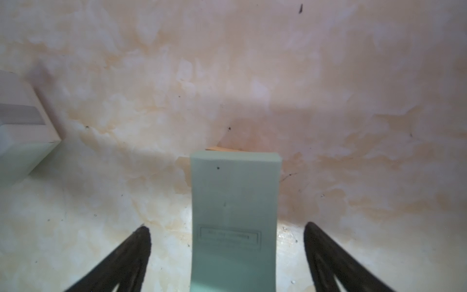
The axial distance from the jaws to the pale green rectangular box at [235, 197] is 0.5cm.
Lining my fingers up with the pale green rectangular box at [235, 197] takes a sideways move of 0.4cm to the right.
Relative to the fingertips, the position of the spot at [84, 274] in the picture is lower.
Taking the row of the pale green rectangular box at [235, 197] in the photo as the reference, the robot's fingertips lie below it.
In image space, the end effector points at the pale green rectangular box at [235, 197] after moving up.
